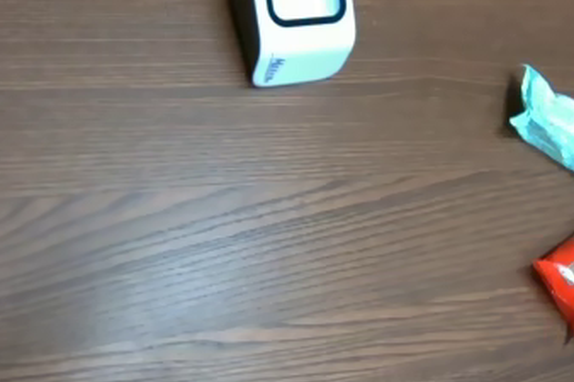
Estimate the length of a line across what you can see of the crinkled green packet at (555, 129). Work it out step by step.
Actual size ~ 6.4 cm
Endpoints: (543, 152), (573, 100)
Size in pixels = sqrt((573 - 543)**2 + (152 - 100)**2) = 60 px
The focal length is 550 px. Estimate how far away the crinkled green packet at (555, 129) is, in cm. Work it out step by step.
Distance from the camera = focal length * actual size / size in pixels = 550 * 6.4 / 60 = 58.7 cm
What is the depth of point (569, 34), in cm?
63.7
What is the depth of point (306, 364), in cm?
46.3
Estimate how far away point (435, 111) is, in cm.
55.6
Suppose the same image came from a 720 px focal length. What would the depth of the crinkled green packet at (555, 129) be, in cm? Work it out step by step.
Distance from the camera = focal length * actual size / size in pixels = 720 * 6.4 / 60 = 76.8 cm
